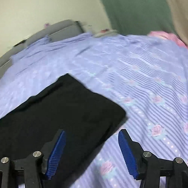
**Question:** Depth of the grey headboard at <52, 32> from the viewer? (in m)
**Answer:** That's 1.583 m.

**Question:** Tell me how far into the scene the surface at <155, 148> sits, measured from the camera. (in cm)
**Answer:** I'd estimate 14.2 cm.

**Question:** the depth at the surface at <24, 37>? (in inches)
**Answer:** Roughly 65.3 in from the viewpoint.

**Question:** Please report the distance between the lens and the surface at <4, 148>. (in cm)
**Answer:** Depth: 19.9 cm.

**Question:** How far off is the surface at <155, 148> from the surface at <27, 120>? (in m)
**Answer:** Around 0.302 m.

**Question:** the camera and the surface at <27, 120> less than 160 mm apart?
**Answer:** No.

